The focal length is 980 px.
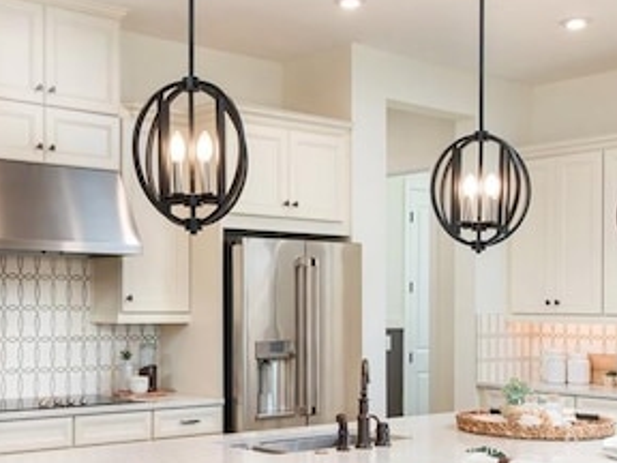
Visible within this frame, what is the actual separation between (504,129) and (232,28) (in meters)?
2.29

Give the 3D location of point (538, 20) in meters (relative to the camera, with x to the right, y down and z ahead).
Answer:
(1.23, -1.13, 5.49)

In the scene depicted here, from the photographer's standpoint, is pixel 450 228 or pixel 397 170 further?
pixel 397 170

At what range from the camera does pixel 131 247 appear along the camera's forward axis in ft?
15.8

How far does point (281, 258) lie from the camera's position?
210 inches

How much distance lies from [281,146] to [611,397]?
97.1 inches

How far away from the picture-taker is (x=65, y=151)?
4.84 metres

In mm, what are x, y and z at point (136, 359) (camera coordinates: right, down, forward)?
(-973, 719, 5430)

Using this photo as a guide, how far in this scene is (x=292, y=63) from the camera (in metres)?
6.27

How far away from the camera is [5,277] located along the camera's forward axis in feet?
16.2

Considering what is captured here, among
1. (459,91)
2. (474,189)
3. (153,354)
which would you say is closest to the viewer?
(474,189)

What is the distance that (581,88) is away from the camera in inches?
272

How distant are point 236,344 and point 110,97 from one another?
1436 millimetres

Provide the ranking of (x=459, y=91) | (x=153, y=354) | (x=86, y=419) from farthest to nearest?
(x=459, y=91)
(x=153, y=354)
(x=86, y=419)

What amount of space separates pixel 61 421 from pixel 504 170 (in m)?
2.32

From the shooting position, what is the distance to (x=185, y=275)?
5279 millimetres

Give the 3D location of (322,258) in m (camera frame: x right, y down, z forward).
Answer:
(0.07, 0.15, 5.54)

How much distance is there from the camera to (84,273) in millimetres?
5270

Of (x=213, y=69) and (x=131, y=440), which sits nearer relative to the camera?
(x=131, y=440)

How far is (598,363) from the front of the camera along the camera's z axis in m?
6.62

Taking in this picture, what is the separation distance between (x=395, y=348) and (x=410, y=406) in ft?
1.72

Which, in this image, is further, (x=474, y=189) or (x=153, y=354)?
(x=153, y=354)

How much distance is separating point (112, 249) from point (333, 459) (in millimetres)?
2003
